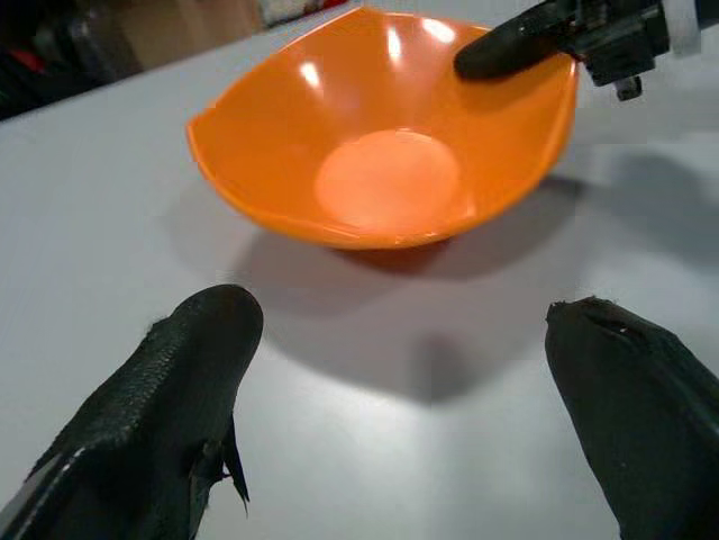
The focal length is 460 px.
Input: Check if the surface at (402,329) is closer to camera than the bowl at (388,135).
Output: Yep.
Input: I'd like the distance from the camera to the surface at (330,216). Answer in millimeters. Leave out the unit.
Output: 284
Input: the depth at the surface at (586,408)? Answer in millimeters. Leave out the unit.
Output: 86
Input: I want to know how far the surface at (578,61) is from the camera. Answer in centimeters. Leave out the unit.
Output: 23.3
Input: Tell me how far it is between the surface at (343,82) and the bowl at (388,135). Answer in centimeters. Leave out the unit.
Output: 4.8
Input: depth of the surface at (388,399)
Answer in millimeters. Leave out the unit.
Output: 210
